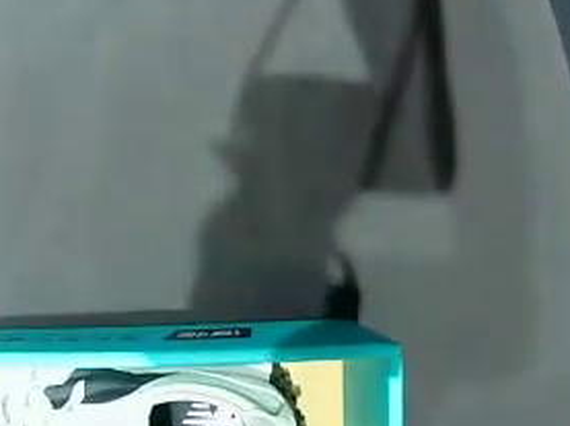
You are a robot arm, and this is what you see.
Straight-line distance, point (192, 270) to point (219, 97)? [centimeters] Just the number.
15.2
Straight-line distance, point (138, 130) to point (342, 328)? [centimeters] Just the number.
24.2
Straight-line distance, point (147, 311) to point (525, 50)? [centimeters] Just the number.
46.4
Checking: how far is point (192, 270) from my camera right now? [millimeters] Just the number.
354
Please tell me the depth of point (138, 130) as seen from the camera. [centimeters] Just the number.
36.9
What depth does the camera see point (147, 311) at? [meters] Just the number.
0.347
